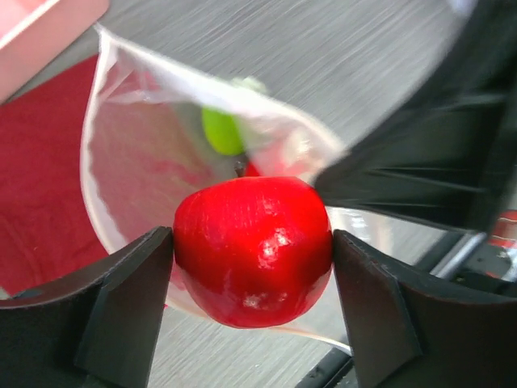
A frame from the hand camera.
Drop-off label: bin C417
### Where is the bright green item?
The bright green item is inside the whitish open bag or container.

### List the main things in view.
Shiny red round object, whitish bag or container, green item, red cloth-like area, pink container, black gripper parts

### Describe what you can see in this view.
A shiny, round red object that looks like a tomato or pepper is held between the dark gripper fingers, above an open whitish bag or container with something green inside. Below is a grey surface with a dark red cloth-like area on the left and part of a pink container in the top left corner. A large black shape reaches in from the right.

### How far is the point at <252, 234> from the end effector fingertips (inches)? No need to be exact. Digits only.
1

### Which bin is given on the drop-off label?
The drop-off label gives bin C417.

